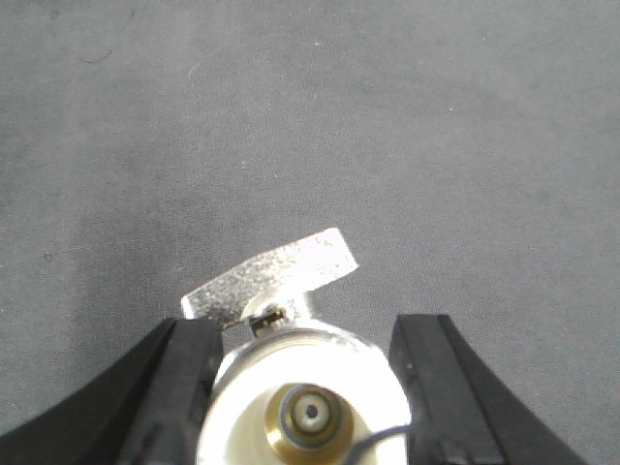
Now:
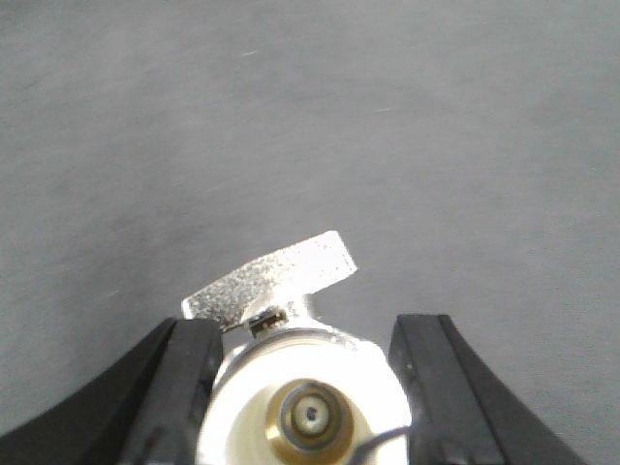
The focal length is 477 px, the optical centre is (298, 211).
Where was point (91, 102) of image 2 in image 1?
[157, 82]
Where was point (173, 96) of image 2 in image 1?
[238, 81]
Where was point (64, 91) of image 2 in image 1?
[130, 69]
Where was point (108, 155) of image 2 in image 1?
[171, 135]
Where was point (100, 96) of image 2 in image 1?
[165, 76]
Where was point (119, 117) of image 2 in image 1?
[184, 99]
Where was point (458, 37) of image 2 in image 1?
[528, 41]
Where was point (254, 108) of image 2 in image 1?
[318, 99]
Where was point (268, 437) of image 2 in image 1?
moved
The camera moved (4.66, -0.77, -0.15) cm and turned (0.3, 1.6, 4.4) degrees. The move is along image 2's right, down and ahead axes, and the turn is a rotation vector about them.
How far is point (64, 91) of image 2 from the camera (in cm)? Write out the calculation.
Match in image 1: (130, 69)
Lens distortion: small
With the camera's turn undone = (130, 69) rotated by (-0.3, -1.6, -4.4) degrees = (105, 84)
Shift in x = 105 - 64 = 41 px
Pixels from centre = 105 - 298 = -193 px
Depth = (focal length * move right - pixels from centre * move ahead) / shift = (477 * 4.66 - (-193) * (-0.15)) / 41 = (2222.82 - 28.95) / 41 = 2193.87 / 41 = 53.5 cm
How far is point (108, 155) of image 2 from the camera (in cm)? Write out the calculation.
Match in image 1: (171, 135)
Lens distortion: small
With the camera's turn undone = (171, 135) rotated by (-0.3, -1.6, -4.4) degrees = (151, 148)
Shift in x = 151 - 108 = 43 px
Pixels from centre = 151 - 298 = -147 px
Depth = (focal length * move right - pixels from centre * move ahead) / shift = (477 * 4.66 - (-147) * (-0.15)) / 43 = (2222.82 - 22.05) / 43 = 2200.77 / 43 = 51.2 cm
